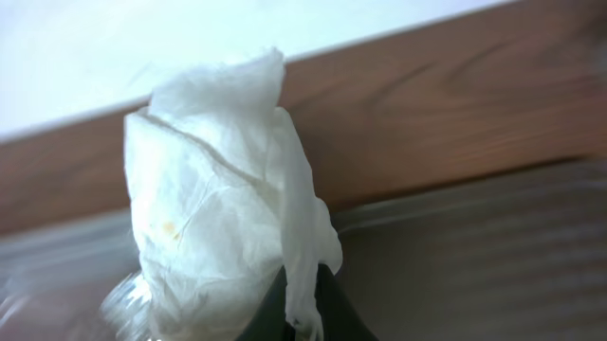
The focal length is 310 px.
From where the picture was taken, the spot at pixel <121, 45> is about 343 millimeters away.
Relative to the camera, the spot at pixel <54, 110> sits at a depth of 402 millimeters.
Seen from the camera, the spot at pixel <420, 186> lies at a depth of 295 millimeters.
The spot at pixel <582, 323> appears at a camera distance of 222 millimeters.
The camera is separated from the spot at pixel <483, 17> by 385 millimeters.
